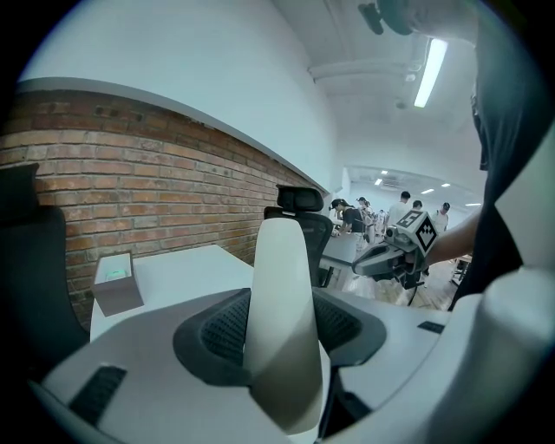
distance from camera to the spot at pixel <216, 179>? about 74.3 centimetres
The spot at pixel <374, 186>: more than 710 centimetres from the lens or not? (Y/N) N
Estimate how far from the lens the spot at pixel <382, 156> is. about 214.8 centimetres
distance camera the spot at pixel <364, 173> about 425.0 centimetres
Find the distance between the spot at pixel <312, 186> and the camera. about 211.7 centimetres
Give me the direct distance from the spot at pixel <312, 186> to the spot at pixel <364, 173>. about 357.8 centimetres
